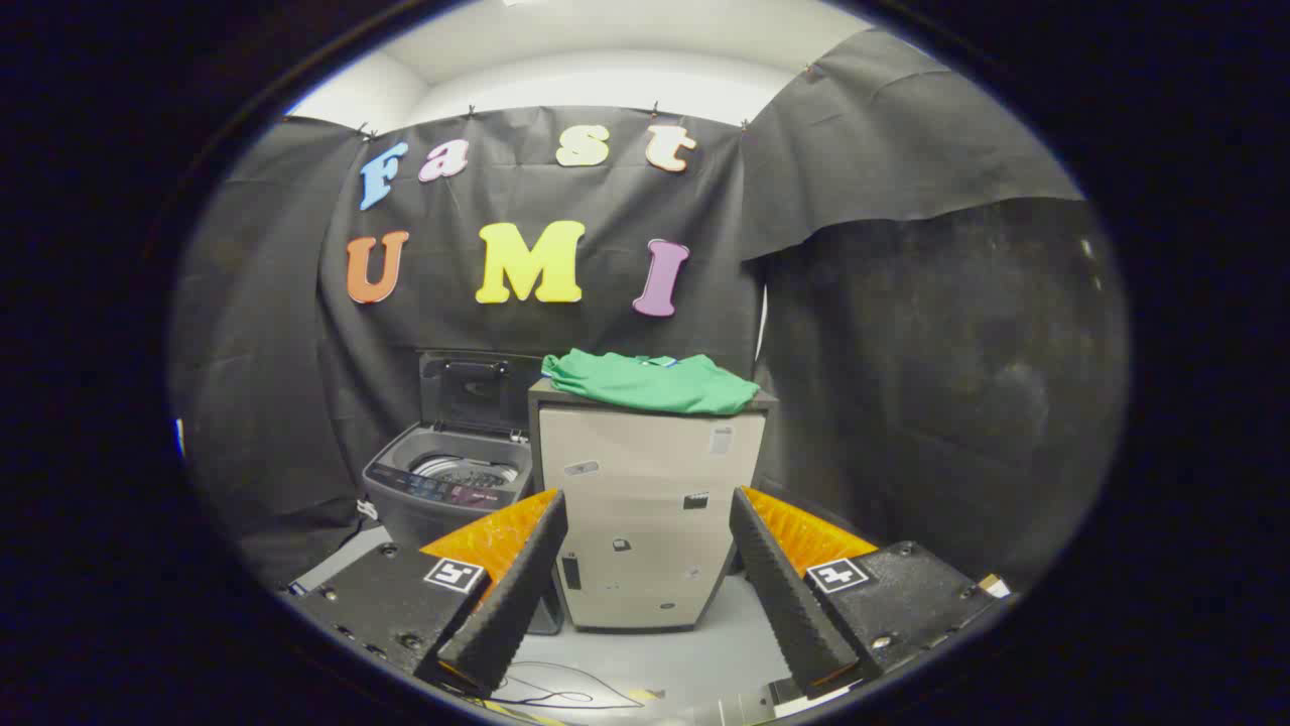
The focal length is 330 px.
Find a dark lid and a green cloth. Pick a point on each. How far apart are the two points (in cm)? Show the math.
Dark lid: at (477, 384), depth ~ 71.5 cm
Green cloth: at (656, 384), depth ~ 54.1 cm
Offset across the image ~ 42.8 cm
Depth offset = 71.5 - 54.1 = 17.4 cm
Total distance = sqrt(offset across the image**2 + depth offset**2) = sqrt(42.8**2 + 17.4**2) = 46.2 cm
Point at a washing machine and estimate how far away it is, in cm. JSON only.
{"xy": [449, 472], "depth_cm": 66.1}
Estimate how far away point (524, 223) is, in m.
0.931
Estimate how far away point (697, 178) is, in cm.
100.7
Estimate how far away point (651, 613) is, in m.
0.567
